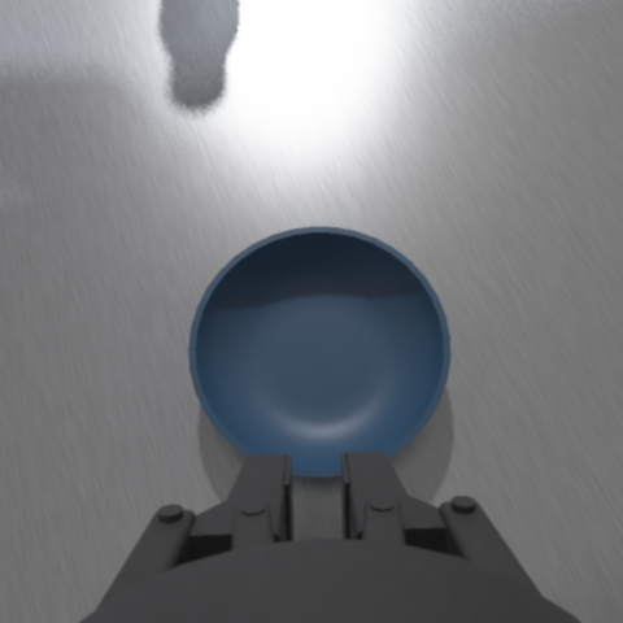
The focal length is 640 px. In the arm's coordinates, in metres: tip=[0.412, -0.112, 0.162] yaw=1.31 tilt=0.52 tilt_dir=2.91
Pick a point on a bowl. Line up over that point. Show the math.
Bowl: pixel (319, 348)
Spot straight below the gripper: (322, 518)
Offset right in the image ≈ 0.001 m
Offset up in the image ≈ 0.073 m
Image right, in the arm's axes = (cos(yaw), sin(yaw)) = (cos(1.31), sin(1.31)) = (0.258, 0.966)
Image up, in the arm's axes = (-sin(yaw), cos(yaw)) = (-0.966, 0.258)
Move = offset right × image right + offset up × image up = 0.001 × (0.258, 0.966) + 0.073 × (-0.966, 0.258) = (-0.070, 0.020) m
Target = tip + move = (0.412, -0.112) + (-0.070, 0.020) = (0.342, -0.092) m
Length of the move = √((-0.070)² + 0.020²) = 0.073 m
Lined up to begin with (within 0.02 m)? 0.073 ≥ 0.02, so no
